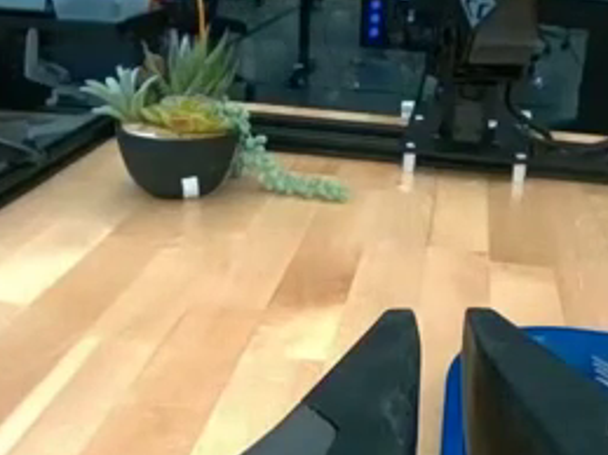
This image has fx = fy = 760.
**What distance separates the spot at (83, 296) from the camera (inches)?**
around 20.0 in

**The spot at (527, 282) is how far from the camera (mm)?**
around 542 mm

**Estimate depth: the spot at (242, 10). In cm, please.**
around 363.1 cm

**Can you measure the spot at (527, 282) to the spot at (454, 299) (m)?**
around 0.064 m

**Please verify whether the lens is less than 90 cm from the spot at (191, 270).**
yes

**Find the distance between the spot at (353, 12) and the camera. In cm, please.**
around 362.3 cm

